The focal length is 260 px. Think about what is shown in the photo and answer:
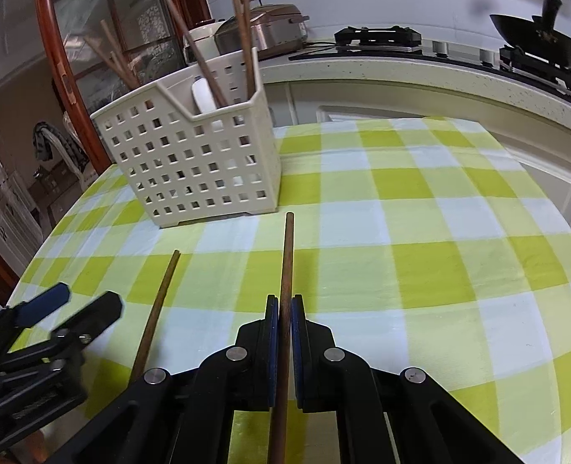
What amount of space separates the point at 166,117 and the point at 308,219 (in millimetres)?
151

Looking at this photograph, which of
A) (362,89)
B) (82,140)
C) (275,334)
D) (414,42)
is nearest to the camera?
(275,334)

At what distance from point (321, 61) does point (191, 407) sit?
53.5cm

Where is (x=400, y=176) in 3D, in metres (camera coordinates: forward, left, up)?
(0.255, -0.124, 0.061)

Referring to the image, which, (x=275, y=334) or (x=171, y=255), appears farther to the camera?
(x=171, y=255)

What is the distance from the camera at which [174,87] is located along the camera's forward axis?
220mm

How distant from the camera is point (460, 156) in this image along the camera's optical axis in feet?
0.87

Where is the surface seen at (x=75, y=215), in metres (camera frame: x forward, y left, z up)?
(0.381, 0.407, 0.036)

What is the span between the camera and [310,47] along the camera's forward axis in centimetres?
80.7

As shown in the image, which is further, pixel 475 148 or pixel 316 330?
pixel 475 148

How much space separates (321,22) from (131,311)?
1.16 m

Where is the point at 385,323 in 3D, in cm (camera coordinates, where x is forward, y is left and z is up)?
(14.6, -6.3, -5.6)

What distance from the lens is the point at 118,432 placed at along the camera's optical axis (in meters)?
0.04

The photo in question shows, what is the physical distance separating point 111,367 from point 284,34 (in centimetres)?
97.4

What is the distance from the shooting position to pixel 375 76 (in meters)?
0.39

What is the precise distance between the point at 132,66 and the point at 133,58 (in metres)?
0.04

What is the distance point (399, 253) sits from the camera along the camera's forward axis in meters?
0.18

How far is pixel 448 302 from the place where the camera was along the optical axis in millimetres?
143

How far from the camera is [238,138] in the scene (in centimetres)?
19.3

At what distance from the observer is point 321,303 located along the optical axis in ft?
0.55

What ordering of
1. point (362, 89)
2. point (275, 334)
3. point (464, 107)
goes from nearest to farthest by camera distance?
point (275, 334), point (464, 107), point (362, 89)

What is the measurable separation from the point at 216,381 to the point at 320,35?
3.882 feet
